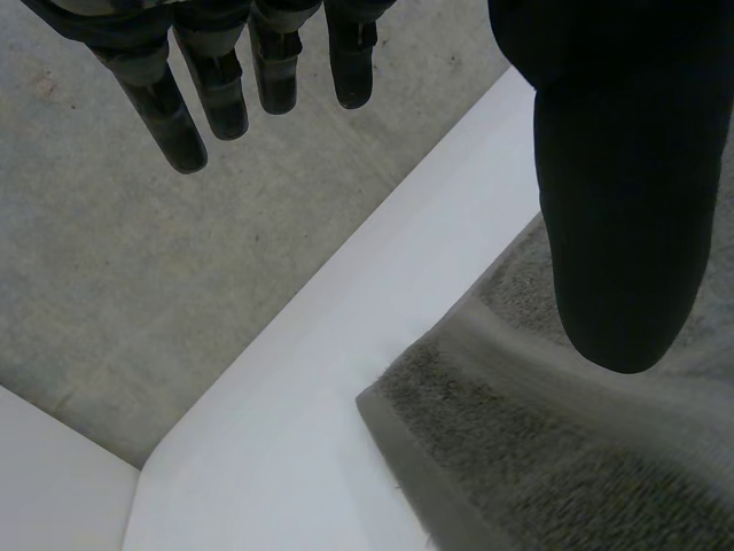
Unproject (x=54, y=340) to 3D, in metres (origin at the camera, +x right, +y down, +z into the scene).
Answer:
(-0.409, 0.080, 0.582)

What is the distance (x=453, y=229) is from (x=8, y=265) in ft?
1.776

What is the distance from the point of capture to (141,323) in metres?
0.615

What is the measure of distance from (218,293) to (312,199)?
19.3 centimetres

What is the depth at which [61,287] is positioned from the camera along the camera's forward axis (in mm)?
575

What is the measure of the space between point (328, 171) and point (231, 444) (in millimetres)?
401

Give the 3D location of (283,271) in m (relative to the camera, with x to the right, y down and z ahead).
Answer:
(-0.125, -0.012, 0.671)

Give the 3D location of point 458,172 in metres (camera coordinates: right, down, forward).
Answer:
(0.110, -0.130, 0.550)

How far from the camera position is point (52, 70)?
1.762 feet

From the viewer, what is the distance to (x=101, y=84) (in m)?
0.557

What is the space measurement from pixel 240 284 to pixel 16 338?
28.3 centimetres

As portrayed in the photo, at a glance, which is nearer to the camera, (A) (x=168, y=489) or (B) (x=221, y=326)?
(A) (x=168, y=489)

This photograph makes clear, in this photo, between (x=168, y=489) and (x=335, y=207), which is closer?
(x=168, y=489)

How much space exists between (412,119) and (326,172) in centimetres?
16.3

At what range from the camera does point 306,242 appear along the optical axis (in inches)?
26.62

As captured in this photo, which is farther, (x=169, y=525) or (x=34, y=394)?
(x=34, y=394)

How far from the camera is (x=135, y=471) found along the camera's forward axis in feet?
2.031

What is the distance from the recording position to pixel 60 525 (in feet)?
1.459

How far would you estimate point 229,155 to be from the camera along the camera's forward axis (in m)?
0.621

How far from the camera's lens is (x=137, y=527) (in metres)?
0.488

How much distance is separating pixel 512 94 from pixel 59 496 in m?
0.734
